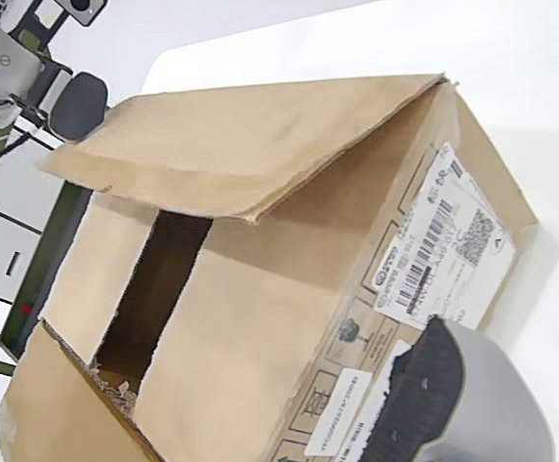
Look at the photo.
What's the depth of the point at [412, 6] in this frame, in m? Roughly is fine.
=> 0.50 meters
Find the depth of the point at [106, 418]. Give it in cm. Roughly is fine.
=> 28 centimeters
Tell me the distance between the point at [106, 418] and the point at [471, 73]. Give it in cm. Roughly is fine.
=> 39 centimeters
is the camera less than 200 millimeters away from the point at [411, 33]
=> nope
